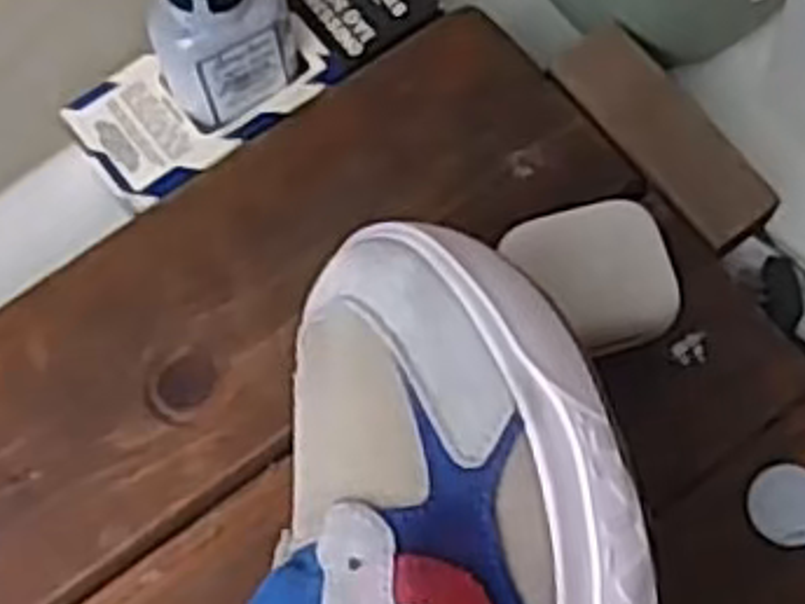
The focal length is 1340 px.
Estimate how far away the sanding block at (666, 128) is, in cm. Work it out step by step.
Edge pixels: (581, 38), (753, 236)
Actual span ≈ 9.5 cm
Span in the image = √((753 − 581)² + (236 − 38)²) = 262 px
Depth = focal length × actual span / span in the image = 1340 × 9.5 / 262 = 48.6 cm
